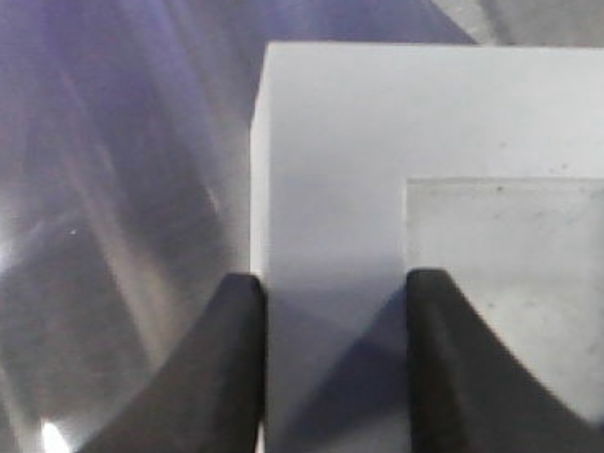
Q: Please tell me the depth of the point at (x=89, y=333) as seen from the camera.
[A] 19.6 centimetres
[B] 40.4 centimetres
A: [A] 19.6 centimetres
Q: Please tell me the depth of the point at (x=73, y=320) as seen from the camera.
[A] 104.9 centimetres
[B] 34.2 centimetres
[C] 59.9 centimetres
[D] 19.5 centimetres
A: [D] 19.5 centimetres
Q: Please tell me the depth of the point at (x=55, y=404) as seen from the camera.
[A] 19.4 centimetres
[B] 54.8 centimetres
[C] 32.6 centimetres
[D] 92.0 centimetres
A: [A] 19.4 centimetres
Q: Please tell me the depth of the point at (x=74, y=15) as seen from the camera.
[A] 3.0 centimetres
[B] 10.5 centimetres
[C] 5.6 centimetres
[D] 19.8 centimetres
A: [D] 19.8 centimetres
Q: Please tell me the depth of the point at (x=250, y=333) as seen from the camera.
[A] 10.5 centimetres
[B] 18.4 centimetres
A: [A] 10.5 centimetres
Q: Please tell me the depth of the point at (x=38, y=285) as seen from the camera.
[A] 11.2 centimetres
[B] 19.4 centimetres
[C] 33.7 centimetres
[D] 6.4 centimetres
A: [B] 19.4 centimetres
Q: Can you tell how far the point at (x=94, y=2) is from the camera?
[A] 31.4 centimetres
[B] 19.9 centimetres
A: [B] 19.9 centimetres
